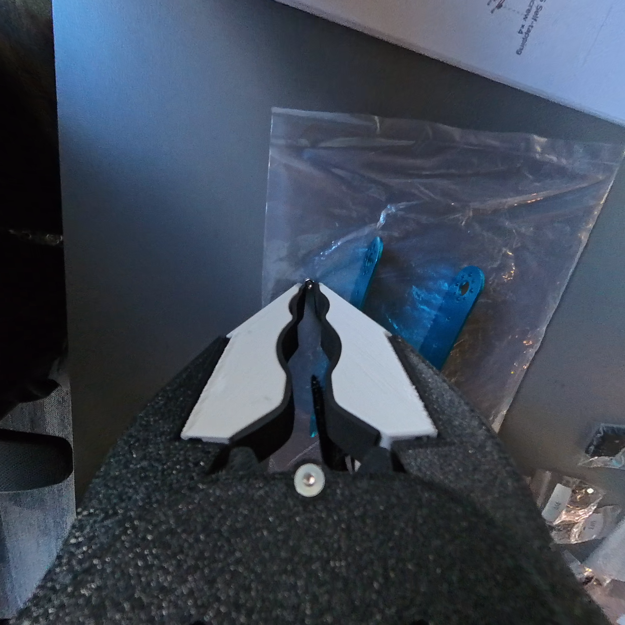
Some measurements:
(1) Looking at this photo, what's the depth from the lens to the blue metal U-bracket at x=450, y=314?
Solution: 0.147m
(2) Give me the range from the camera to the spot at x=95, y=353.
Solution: 0.171m
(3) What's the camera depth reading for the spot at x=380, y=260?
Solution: 0.150m
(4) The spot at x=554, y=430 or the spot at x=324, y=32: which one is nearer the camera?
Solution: the spot at x=324, y=32
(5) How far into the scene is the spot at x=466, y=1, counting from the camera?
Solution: 0.112m
